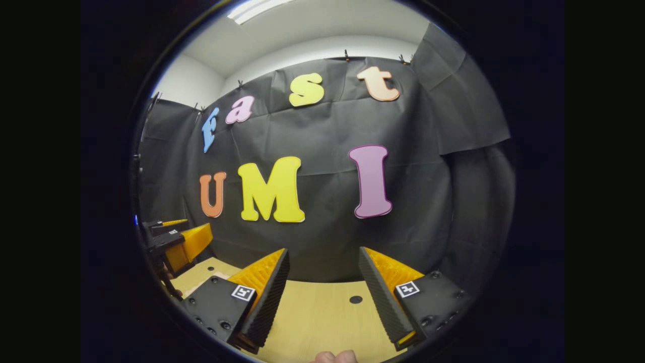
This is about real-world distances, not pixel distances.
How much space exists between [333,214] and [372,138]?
0.400 metres

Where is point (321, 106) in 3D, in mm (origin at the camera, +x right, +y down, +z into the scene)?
(10, -499, 694)

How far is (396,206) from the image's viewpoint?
0.646 metres

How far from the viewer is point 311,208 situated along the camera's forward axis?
705 mm

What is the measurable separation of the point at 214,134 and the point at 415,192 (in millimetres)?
1238

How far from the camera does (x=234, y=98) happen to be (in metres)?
0.840

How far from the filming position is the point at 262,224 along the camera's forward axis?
2.570 feet

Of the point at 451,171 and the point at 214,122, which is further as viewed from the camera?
the point at 214,122

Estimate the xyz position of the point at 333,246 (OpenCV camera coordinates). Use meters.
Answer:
(0.060, 0.245, 0.698)

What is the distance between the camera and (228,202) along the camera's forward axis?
836mm

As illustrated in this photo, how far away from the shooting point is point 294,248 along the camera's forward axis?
0.740 metres

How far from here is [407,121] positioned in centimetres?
61.3

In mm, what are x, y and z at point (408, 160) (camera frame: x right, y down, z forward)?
(384, -178, 628)

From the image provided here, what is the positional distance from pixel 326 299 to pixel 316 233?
0.349 m

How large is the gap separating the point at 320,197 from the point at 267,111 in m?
0.616

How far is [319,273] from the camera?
0.730 meters

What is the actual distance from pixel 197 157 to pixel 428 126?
1.447 m

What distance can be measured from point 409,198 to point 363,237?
0.913 feet

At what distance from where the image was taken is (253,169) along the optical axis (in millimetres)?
777
